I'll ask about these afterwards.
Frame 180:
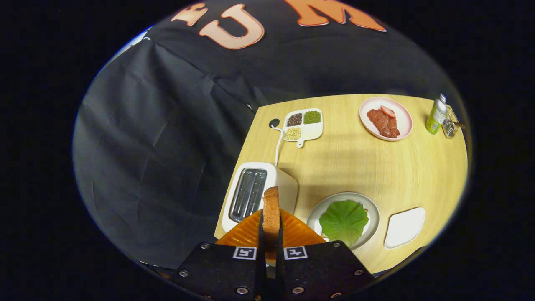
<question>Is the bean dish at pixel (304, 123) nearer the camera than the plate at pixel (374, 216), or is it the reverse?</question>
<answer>plate</answer>
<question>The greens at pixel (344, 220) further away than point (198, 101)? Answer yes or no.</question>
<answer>no</answer>
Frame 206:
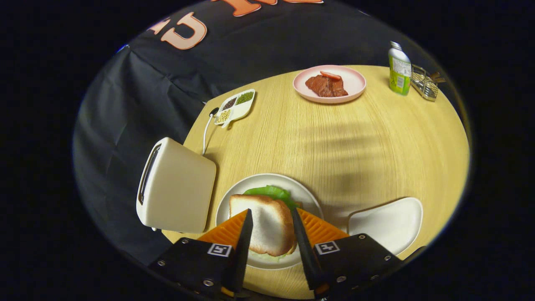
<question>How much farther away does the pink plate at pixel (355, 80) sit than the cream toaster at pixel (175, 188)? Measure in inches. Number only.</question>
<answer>2.6</answer>
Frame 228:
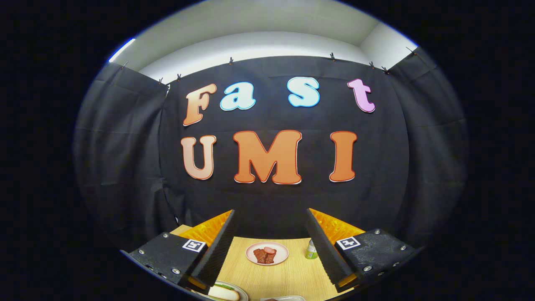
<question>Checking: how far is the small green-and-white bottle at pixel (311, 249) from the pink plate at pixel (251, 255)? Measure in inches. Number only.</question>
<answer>10.8</answer>
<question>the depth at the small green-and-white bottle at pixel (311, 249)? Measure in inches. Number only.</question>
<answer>15.7</answer>
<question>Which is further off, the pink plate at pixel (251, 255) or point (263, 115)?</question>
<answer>point (263, 115)</answer>
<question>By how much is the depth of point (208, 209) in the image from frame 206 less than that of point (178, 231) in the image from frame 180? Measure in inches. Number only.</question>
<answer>11.5</answer>
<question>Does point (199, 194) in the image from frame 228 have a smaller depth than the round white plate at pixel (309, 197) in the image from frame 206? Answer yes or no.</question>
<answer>no</answer>
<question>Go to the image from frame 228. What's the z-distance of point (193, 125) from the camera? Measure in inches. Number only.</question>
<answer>31.8</answer>
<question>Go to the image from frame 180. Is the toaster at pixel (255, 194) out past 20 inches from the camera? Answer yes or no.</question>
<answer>no</answer>
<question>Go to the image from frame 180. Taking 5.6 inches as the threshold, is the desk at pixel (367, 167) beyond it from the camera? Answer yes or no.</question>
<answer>yes</answer>
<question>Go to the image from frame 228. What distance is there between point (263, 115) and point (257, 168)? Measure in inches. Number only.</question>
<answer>13.1</answer>
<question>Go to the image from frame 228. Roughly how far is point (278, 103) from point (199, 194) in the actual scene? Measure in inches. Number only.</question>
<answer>32.6</answer>
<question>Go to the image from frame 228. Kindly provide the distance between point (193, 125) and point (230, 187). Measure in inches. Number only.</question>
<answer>21.6</answer>
